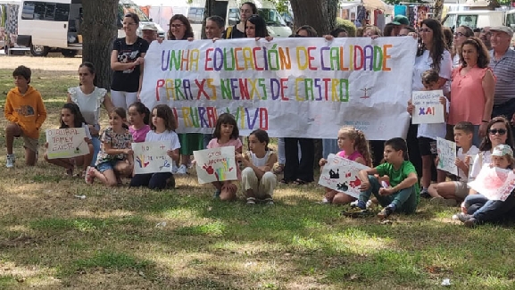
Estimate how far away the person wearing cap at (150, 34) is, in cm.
1160.5
